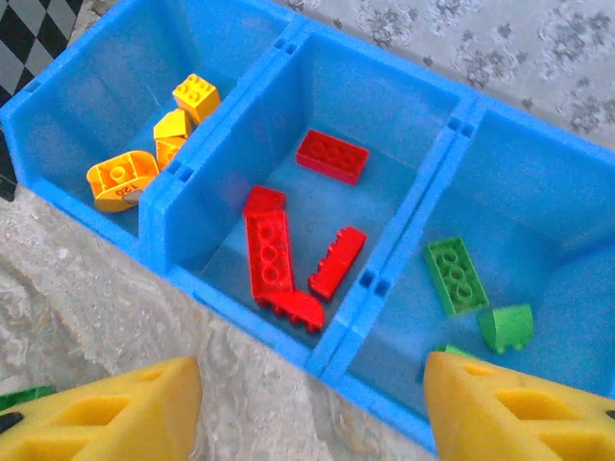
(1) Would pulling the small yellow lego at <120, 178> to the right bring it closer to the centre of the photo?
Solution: Yes.
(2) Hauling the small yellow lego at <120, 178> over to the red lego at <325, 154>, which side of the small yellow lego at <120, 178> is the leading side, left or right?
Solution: Right.
